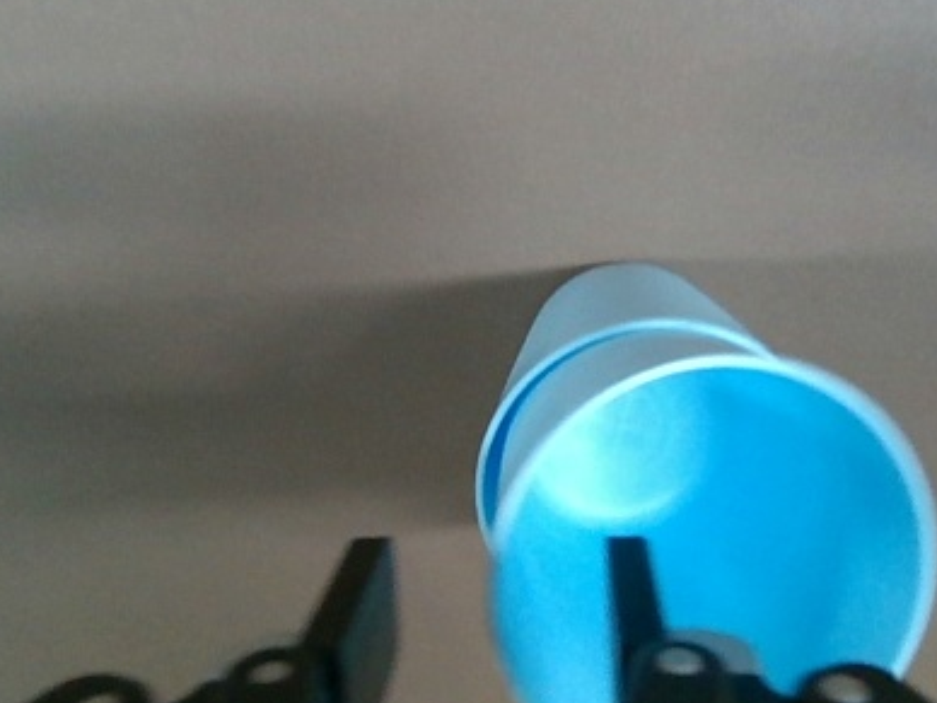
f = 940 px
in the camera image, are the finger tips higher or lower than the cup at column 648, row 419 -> Lower
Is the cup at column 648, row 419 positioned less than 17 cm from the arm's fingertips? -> Yes
